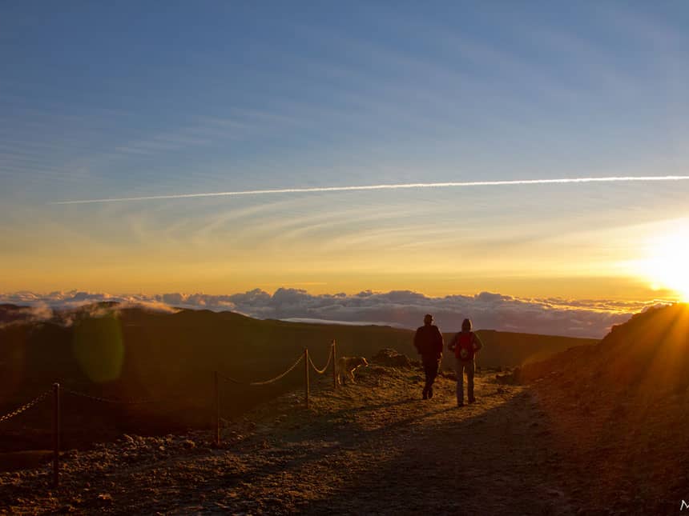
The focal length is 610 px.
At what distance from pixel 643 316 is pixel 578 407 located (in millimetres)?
8109

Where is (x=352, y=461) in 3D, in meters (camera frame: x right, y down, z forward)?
(0.14, 3.28, 9.76)

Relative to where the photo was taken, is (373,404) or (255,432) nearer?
(255,432)

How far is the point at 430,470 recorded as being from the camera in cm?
901

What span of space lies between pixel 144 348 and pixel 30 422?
31666 mm

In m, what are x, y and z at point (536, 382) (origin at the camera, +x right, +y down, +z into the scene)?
(6.02, 3.93, 18.90)

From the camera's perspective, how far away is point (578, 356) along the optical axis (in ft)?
68.8

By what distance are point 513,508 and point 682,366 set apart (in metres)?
6.92

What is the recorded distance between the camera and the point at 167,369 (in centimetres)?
3922

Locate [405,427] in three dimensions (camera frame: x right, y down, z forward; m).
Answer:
(1.25, 3.45, 12.28)

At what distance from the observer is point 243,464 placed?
990 cm

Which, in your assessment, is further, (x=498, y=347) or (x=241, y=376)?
(x=498, y=347)

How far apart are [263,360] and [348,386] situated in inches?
993

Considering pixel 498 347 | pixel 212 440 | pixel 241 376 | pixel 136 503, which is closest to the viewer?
pixel 136 503

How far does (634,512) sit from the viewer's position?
265 inches

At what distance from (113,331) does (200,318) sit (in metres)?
13.6

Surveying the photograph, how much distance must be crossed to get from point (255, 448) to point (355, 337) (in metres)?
51.3

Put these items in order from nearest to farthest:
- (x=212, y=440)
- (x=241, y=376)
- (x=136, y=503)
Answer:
1. (x=136, y=503)
2. (x=212, y=440)
3. (x=241, y=376)

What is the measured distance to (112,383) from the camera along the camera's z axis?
33389 mm

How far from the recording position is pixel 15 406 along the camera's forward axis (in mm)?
27181

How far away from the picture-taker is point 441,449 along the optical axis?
1028 cm

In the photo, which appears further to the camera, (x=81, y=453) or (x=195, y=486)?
(x=81, y=453)

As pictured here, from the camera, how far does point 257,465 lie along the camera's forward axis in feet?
32.2
